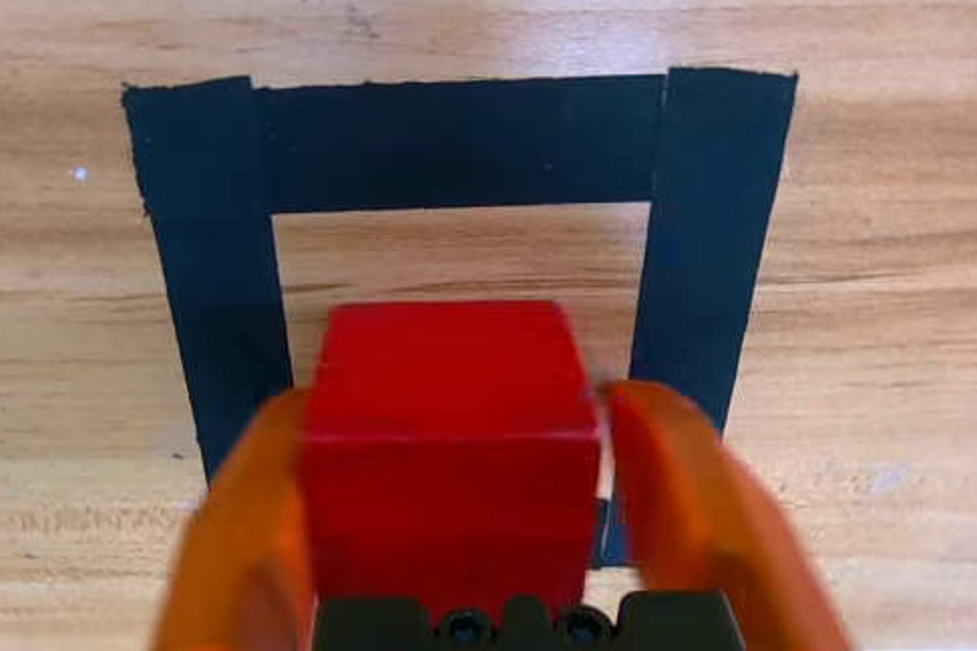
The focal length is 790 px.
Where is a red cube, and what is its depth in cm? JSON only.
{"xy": [451, 422], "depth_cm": 10.4}
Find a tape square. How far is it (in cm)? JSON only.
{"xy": [467, 143], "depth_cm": 12.4}
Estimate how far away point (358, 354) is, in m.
0.120
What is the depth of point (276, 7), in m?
0.114
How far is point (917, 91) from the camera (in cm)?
12.0
